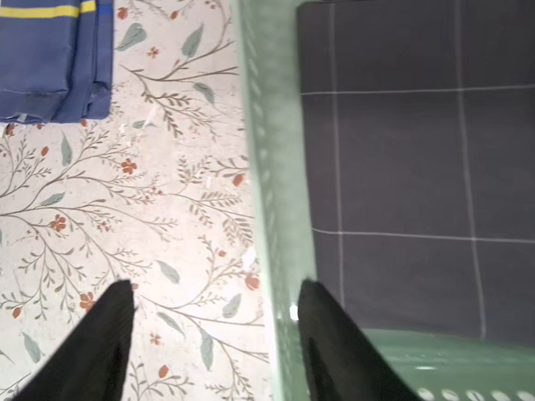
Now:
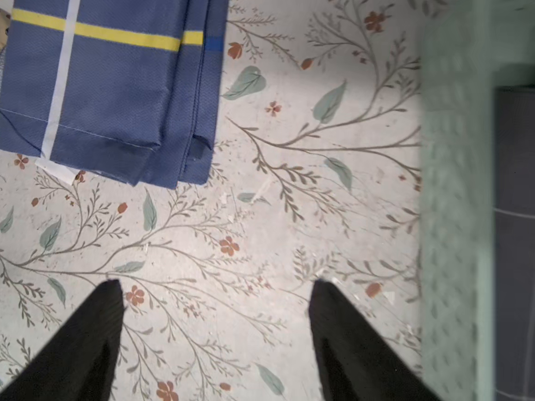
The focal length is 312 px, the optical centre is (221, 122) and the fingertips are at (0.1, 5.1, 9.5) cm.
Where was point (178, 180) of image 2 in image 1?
[84, 117]
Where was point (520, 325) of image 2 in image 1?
[330, 177]
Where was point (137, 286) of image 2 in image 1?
[59, 214]
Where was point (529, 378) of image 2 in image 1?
[341, 216]
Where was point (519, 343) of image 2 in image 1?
[331, 191]
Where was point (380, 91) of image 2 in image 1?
[227, 27]
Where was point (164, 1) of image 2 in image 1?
out of view
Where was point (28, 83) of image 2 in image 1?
out of view
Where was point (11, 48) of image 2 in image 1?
out of view
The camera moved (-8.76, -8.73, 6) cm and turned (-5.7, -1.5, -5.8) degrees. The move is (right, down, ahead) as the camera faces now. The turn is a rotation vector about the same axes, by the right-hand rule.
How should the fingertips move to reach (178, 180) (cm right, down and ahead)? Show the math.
Match in image 1: (84, 117)
Lens distortion: small
With the camera's turn undone = (84, 117) rotated by (5.7, 1.5, 5.8) degrees = (95, 73)
Disparity in y = 73 - 180 = -107 px
Pixels from centre = 73 - 122 = -49 px
Depth = (focal length * move down - pixels from centre * move ahead) / disparity = (312 * (-8.73) - (-49) * 6) / (-107) = (-2723.76 - (-294)) / (-107) = -2429.76 / (-107) = 22.7 cm
Right of the camera: about -3.2 cm
Down from the camera: about 4.0 cm
From the fingertips = (right, down, depth) - fingertips = (-3.2, 4.0, 22.7) - (0.1, 5.1, 9.5) = (-3.3, -1.1, 13.2) cm
Would the fingertips close on that exact spot? no
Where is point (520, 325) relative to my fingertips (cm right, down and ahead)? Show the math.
Match in image 1: (330, 177)
Lens distortion: small
With the camera's turn undone = (330, 177) rotated by (5.7, 1.5, 5.8) degrees = (333, 157)
Disparity in x = 333 - 520 = -187 px
Pixels from centre = 333 - 221 = 112 px
Depth = (focal length * move right - pixels from centre * move ahead) / disparity = (312 * (-8.76) - 112 * 6) / (-187) = (-2733.12 - 672) / (-187) = -3405.12 / (-187) = 18.2 cm
Right of the camera: about 17.5 cm
Down from the camera: about 11.1 cm
From the fingertips = (right, down, depth) - fingertips = (17.5, 11.1, 18.2) - (0.1, 5.1, 9.5) = (17.4, 6.0, 8.7) cm
Would the fingertips close on that exact spot? no
